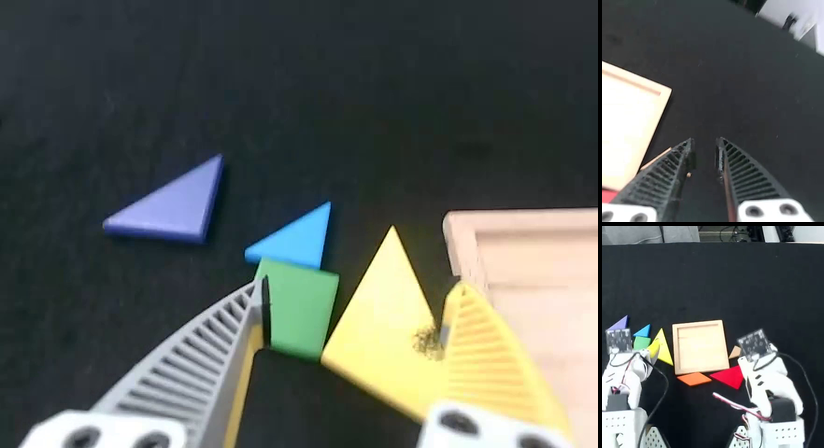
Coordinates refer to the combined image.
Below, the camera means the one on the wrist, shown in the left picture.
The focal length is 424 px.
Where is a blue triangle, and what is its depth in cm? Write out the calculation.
Pixel: (295, 240)
Edges: (284, 225), (309, 267)
Size in pixels = sqrt((309 - 284)**2 + (267 - 225)**2) = 49 px
Real size ~ 2.3 cm
Distance from the camera = focal length * real size / size in pixels = 424 * 2.3 / 49 = 19.9 cm
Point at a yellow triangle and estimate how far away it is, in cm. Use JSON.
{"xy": [379, 311], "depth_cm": 17.0}
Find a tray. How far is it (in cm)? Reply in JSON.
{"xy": [523, 229], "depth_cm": 19.2}
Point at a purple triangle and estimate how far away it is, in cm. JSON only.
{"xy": [174, 207], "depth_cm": 19.7}
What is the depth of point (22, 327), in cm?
17.6
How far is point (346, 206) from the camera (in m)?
0.21
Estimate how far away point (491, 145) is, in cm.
22.8
